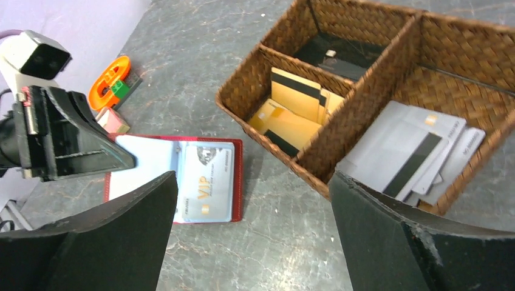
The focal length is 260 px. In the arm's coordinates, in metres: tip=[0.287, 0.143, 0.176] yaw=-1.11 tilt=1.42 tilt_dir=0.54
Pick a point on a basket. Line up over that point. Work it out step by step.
Basket: at (440, 71)
Spot straight below the gripper: (326, 229)
Offset right in the picture ≈ 0.150 m
Offset up in the picture ≈ 0.153 m
Picture right, in the arm's axes = (cos(yaw), sin(yaw)) = (cos(-1.11), sin(-1.11)) = (0.445, -0.896)
Picture up, in the arm's axes = (-sin(yaw), cos(yaw)) = (0.896, 0.445)
Move = offset right × picture right + offset up × picture up = 0.150 × (0.445, -0.896) + 0.153 × (0.896, 0.445) = (0.204, -0.066) m
Goal = tip + move = (0.287, 0.143) + (0.204, -0.066) = (0.491, 0.077) m
Distance to move = √(0.204² + (-0.066)²) = 0.214 m
Lined up already (within 0.02 m)? 0.214 ≥ 0.02, so no
